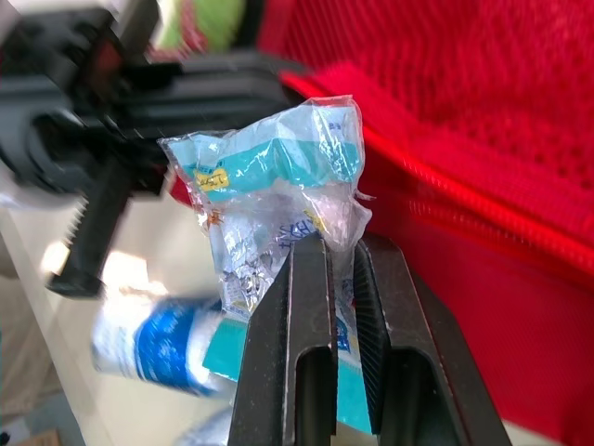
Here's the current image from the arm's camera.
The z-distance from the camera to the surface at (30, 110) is 9.6 centimetres.
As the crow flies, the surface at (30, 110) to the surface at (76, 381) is 22.6 centimetres.
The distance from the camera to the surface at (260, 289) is 11.1 centimetres.
